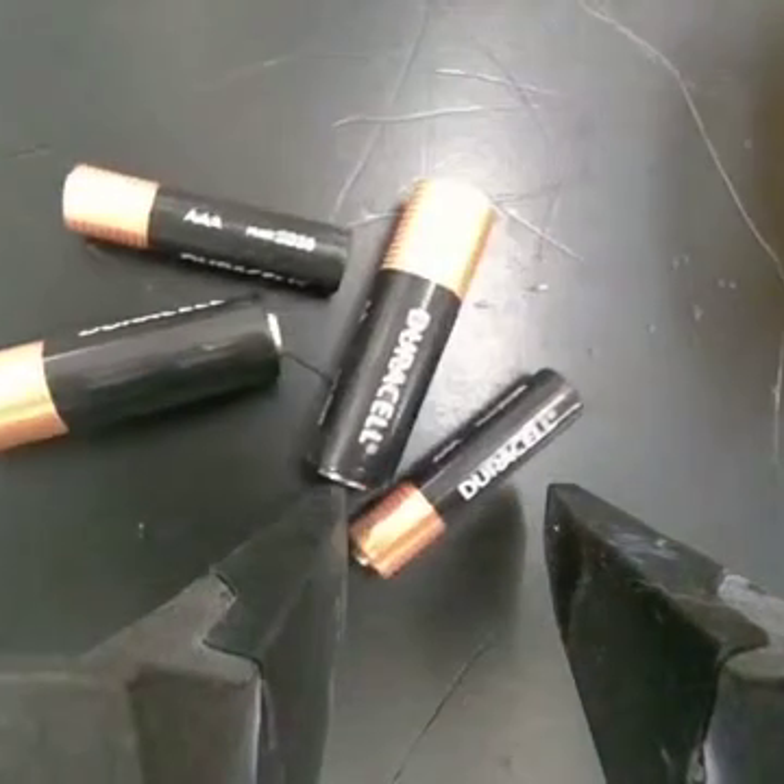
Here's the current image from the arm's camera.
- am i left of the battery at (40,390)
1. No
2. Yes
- 1.
